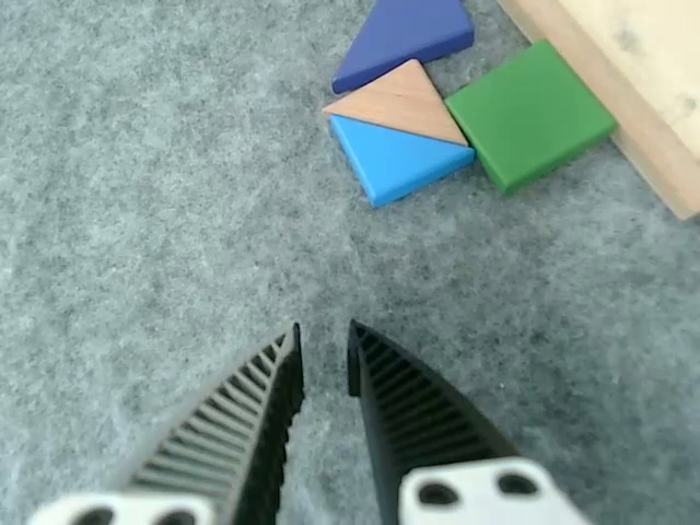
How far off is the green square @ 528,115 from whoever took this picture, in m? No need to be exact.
0.15 metres
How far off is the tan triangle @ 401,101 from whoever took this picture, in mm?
154 millimetres
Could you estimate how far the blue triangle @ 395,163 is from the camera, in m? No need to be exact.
0.15 metres
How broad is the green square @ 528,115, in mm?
36 millimetres
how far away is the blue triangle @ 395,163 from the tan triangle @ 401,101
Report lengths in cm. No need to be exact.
2 centimetres
